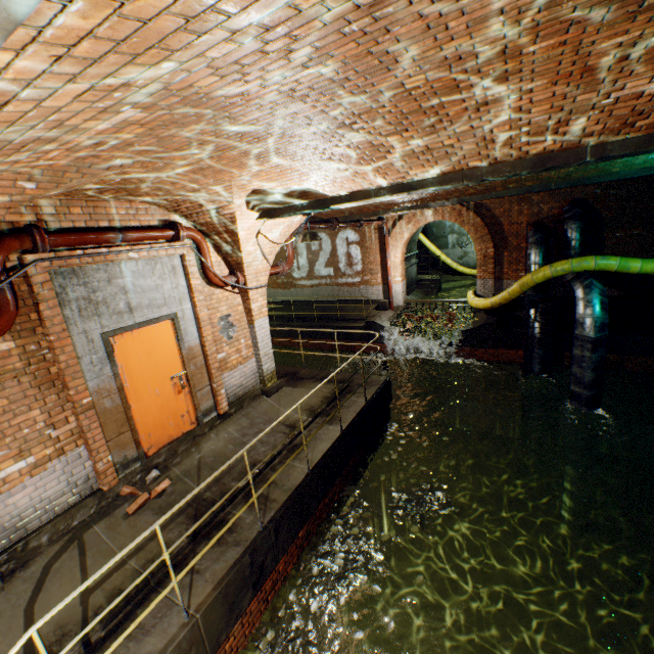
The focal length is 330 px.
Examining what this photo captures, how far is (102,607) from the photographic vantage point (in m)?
3.71

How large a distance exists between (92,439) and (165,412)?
117 centimetres

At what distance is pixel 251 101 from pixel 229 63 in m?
0.69

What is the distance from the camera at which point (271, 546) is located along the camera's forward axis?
468 cm

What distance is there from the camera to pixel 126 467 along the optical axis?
5.08 m

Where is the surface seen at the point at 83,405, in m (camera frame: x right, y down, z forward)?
(-3.34, 1.07, 4.48)

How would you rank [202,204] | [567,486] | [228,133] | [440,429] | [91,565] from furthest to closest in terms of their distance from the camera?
[440,429] > [567,486] > [202,204] > [91,565] > [228,133]

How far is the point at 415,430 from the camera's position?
14016 mm

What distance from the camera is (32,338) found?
412cm

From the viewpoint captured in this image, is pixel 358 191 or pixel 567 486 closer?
pixel 358 191

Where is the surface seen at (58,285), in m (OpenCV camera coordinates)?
(-3.51, -0.54, 4.27)

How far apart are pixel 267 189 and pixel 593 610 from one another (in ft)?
38.3

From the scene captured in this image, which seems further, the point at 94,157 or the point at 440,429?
the point at 440,429

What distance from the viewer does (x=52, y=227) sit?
4.27 metres

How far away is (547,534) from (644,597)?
2.13 meters

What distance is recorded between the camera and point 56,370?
4.35 metres

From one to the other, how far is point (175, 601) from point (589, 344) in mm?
9489

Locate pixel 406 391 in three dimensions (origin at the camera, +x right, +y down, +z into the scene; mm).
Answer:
(3415, 2798, 14102)

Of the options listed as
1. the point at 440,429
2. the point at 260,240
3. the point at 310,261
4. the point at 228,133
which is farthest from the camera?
the point at 310,261

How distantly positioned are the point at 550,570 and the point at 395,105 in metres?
11.6

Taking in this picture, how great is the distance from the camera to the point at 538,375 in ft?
34.3

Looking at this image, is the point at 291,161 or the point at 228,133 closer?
the point at 228,133

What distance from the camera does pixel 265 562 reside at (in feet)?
15.0
